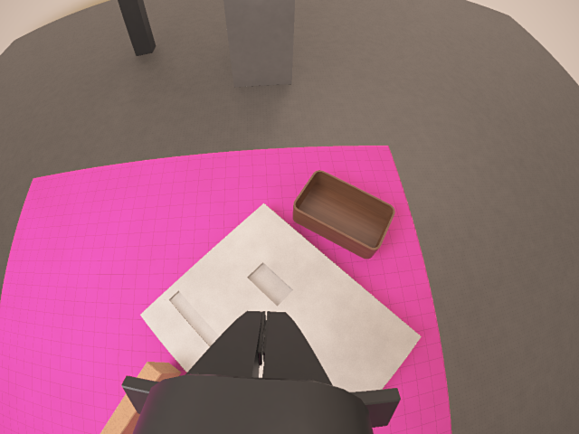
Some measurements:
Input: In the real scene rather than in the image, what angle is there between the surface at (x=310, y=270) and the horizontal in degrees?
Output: 0
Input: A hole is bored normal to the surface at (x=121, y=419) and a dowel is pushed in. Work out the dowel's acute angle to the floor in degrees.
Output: 90
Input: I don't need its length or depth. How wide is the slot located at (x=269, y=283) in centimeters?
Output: 2.0
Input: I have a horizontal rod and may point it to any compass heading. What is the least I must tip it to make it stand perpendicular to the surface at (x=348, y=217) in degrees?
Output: 90
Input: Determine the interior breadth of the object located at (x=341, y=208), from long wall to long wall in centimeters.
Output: 5.1
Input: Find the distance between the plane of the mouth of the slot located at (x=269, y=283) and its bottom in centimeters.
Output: 0.5
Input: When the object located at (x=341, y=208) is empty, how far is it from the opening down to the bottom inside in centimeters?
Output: 2.3
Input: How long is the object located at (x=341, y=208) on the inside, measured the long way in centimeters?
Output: 8.8
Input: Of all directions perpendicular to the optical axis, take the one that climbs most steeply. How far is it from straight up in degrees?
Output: 62
